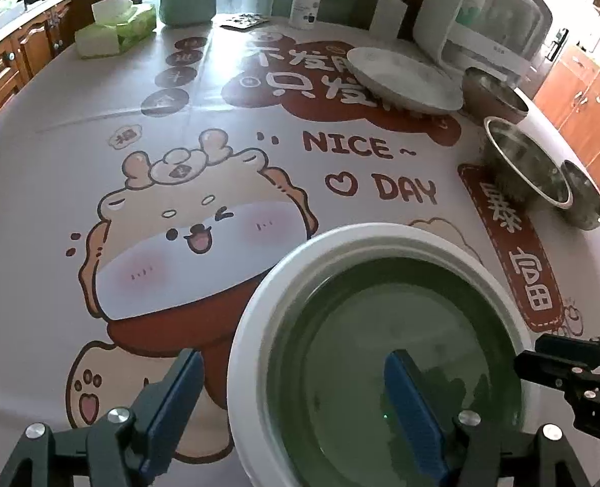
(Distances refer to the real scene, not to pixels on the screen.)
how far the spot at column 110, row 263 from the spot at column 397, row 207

Approximately 23.5 cm

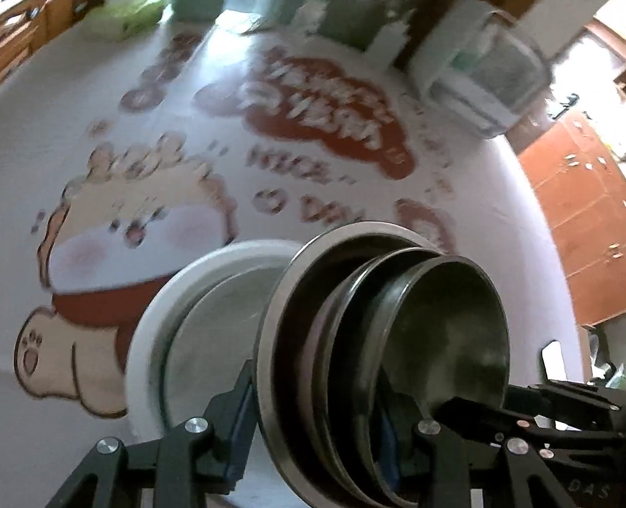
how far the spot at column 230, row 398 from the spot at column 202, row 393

Approximately 10.0 cm

